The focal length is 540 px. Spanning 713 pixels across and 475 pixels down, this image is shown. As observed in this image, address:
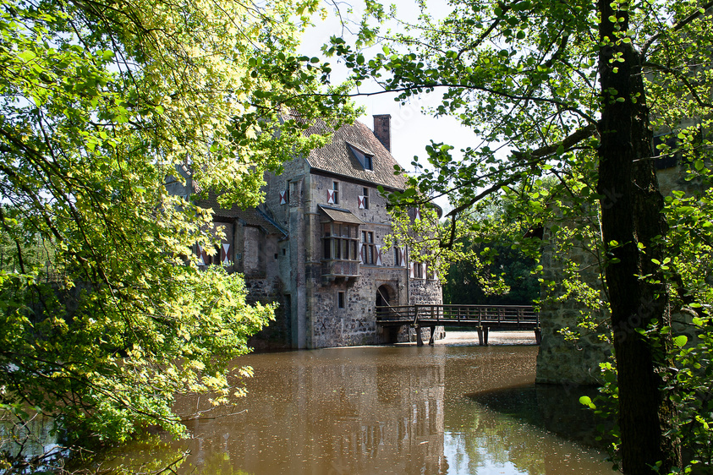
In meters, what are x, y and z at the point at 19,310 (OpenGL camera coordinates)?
(-2.46, -0.53, -4.02)

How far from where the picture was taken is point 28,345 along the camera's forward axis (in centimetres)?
420

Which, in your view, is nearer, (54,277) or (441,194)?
(441,194)

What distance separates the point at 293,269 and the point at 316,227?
7.38 ft

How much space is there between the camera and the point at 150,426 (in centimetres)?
876

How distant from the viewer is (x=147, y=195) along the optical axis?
511cm

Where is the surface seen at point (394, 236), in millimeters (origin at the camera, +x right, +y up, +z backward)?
(336, 12, -4717)

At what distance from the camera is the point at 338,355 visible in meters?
21.9

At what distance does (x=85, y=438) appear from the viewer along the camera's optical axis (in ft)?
24.7

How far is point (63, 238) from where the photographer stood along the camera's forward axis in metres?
4.33

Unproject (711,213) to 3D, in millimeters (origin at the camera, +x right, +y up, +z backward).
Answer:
(1677, 114, -2498)

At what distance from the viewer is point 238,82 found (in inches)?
240

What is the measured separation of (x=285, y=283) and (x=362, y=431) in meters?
17.6

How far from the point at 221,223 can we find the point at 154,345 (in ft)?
63.9

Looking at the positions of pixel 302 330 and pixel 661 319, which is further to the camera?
pixel 302 330

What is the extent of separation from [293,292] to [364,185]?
674 centimetres

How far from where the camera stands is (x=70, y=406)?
4209mm

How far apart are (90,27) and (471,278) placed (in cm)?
3624

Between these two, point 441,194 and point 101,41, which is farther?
point 101,41

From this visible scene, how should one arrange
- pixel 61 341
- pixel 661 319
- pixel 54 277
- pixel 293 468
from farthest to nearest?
pixel 293 468 → pixel 54 277 → pixel 61 341 → pixel 661 319

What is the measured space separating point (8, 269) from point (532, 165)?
4157mm

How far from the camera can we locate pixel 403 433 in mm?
8332

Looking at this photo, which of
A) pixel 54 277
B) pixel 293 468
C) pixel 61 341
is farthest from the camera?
pixel 293 468
